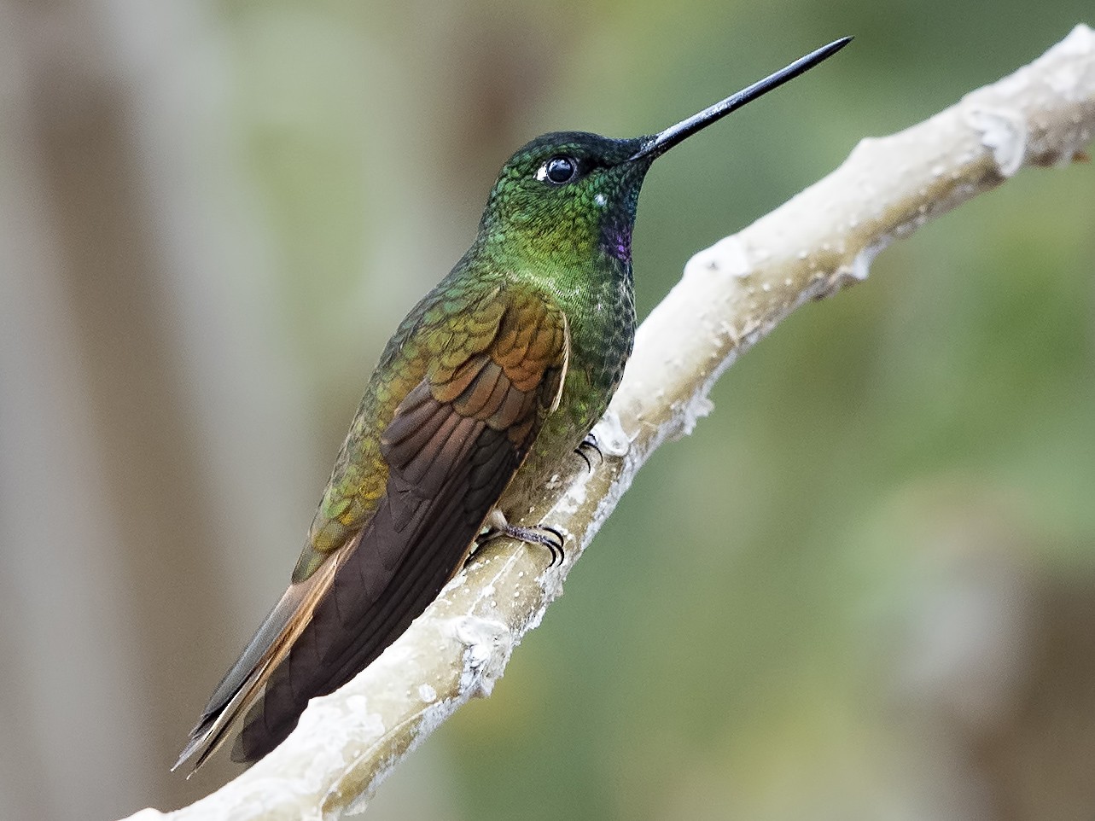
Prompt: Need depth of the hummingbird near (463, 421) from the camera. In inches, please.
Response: About 9.5 inches

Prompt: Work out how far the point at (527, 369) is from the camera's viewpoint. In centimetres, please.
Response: About 24.4 centimetres

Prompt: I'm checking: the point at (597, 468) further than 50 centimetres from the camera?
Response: Nope

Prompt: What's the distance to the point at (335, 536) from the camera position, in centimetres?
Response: About 23.8 centimetres

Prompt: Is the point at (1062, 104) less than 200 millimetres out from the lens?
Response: Nope

